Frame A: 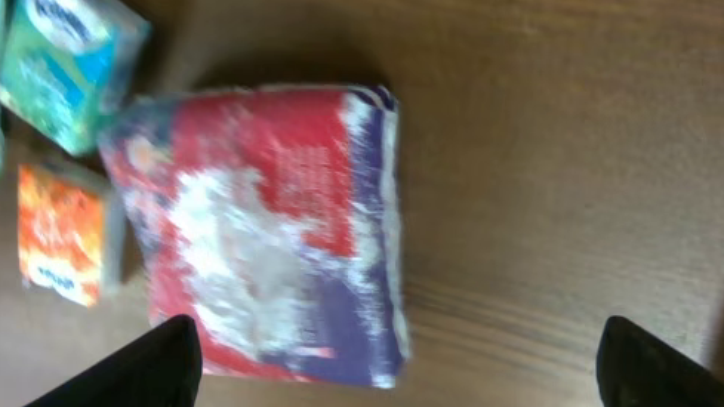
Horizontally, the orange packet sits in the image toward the left.
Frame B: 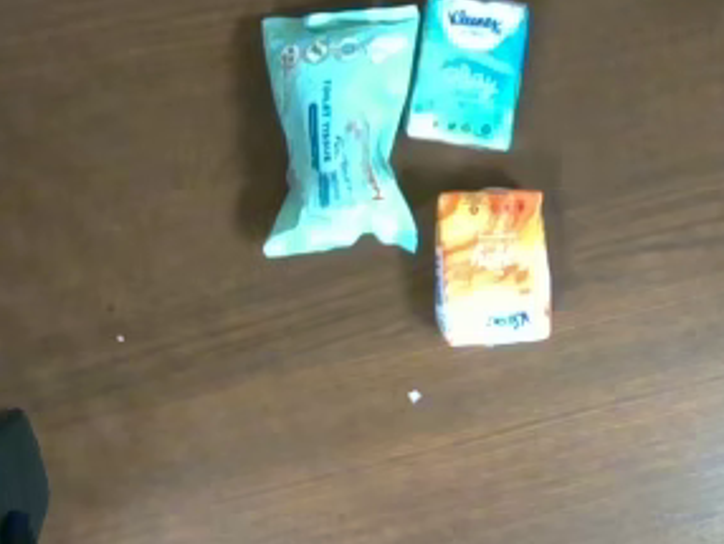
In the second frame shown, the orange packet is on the right.
